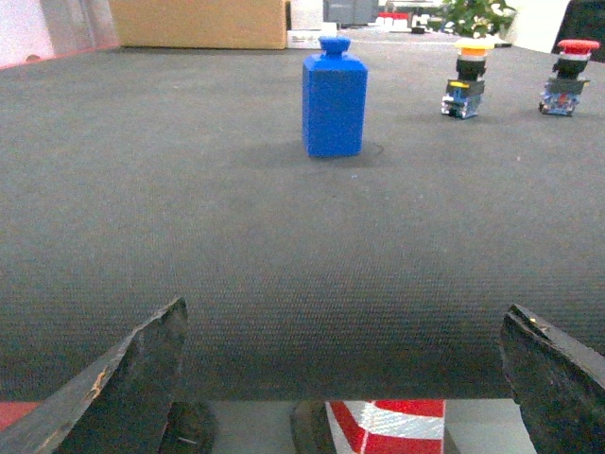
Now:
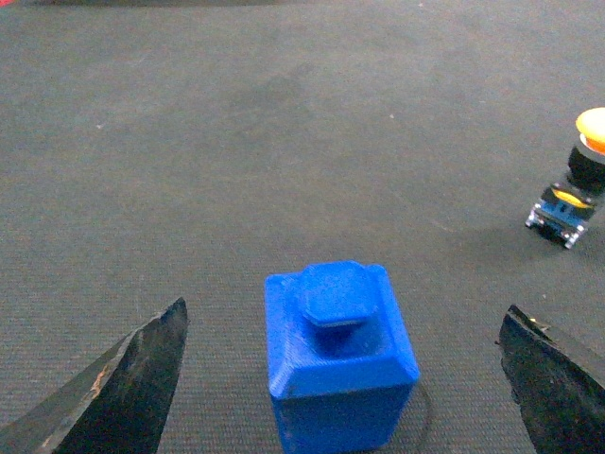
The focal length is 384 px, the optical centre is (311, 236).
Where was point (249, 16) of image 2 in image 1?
[266, 57]
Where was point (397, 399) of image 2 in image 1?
[359, 84]
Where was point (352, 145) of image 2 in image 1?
hidden
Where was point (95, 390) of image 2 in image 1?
on the gripper
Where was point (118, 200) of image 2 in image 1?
[198, 105]
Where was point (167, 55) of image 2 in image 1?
[212, 68]
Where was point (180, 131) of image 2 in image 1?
[229, 89]
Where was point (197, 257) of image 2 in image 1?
[251, 119]
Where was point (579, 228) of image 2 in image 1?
[465, 104]
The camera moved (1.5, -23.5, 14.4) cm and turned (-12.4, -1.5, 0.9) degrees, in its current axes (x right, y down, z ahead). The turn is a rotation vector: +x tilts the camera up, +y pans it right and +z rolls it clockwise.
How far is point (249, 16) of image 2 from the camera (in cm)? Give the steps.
Same point in image 1: (266, 57)
Lens distortion: small
Corrected for the turn = (266, 57) rotated by (12.4, 1.5, -0.9) degrees = (267, -56)
Parallax in y = -56 - 16 = -72 px
Pixels from centre = -56 - 236 = -292 px
Depth = (focal length · move down - pixels from centre · move ahead) / parallax = (384 · (-23.5) - (-292) · 14.4) / (-72) = (-9024 - (-4204.8)) / (-72) = -4819.2 / (-72) = 66.9 cm
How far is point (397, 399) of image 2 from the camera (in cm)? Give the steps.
Same point in image 1: (359, 84)
Lens distortion: small
Corrected for the turn = (359, 84) rotated by (12.4, 1.5, -0.9) degrees = (372, -25)
Parallax in y = -25 - 399 = -424 px
Pixels from centre = -25 - 236 = -261 px
Depth = (focal length · move down - pixels from centre · move ahead) / parallax = (384 · (-23.5) - (-261) · 14.4) / (-424) = (-9024 - (-3758.4)) / (-424) = -5265.6 / (-424) = 12.4 cm
